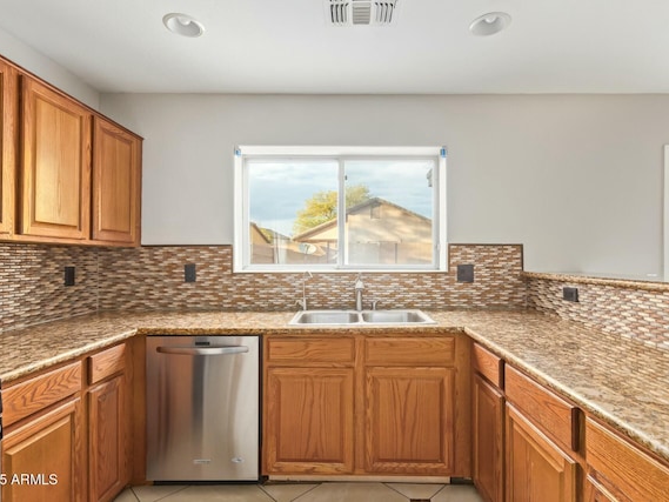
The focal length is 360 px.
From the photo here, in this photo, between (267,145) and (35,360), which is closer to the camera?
(35,360)

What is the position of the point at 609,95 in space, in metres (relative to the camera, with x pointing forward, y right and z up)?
(2.46, 1.92, 1.08)

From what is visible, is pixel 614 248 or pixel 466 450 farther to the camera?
pixel 614 248

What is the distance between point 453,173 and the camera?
2.51 meters

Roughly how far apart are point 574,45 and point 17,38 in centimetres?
288

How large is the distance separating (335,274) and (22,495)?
69.7 inches

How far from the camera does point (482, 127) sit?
250 cm

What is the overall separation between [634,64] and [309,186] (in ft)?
6.98

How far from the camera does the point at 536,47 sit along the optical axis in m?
1.90

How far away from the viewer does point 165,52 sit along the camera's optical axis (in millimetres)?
2029

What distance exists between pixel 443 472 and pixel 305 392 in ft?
2.74

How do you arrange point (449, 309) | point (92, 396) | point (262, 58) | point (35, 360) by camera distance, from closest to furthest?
point (35, 360) < point (92, 396) < point (262, 58) < point (449, 309)

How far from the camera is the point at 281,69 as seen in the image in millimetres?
2202

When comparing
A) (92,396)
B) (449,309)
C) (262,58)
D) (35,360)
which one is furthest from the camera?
(449,309)

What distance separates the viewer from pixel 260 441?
6.34 feet

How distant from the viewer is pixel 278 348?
1.93 m

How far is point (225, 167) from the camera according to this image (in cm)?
257

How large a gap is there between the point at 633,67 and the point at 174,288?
3.20 metres

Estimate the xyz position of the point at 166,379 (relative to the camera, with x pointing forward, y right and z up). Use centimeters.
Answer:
(193, -87, -67)

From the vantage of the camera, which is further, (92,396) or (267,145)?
(267,145)

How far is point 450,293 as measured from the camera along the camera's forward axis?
8.16ft

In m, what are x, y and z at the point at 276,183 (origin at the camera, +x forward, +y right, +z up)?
(2.72, -0.42, 0.50)

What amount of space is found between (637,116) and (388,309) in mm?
2199
